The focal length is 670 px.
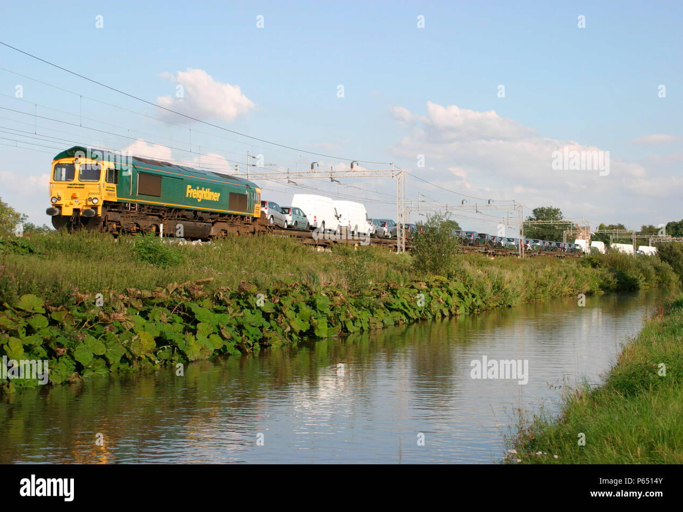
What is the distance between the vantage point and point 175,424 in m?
10.7

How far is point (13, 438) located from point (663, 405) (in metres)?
9.02

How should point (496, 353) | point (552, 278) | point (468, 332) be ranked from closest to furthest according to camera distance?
point (496, 353) < point (468, 332) < point (552, 278)

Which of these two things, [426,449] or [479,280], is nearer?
[426,449]

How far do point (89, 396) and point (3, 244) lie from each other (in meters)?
11.3

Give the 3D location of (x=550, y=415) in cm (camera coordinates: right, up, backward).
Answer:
(317, -242, -1021)

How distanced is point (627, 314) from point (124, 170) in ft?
85.1

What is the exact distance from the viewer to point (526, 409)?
1148 cm

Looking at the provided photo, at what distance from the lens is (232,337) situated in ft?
59.7

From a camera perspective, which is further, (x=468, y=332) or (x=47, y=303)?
(x=468, y=332)

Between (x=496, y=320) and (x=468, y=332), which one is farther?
(x=496, y=320)

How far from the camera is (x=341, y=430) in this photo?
410 inches

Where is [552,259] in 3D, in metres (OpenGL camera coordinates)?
(19.86, -0.33, -63.60)

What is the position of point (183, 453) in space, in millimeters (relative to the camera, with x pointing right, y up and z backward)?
(-2119, -2654, -9038)

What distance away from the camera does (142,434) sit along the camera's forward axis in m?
10.1

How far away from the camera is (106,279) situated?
58.8 ft

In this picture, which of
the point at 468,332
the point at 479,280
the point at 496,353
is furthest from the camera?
the point at 479,280

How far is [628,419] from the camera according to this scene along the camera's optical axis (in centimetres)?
817

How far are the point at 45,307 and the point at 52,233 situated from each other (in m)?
12.3

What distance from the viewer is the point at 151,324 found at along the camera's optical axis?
15.9 m

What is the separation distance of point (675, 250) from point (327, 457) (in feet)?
219

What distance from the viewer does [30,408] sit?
38.3 ft
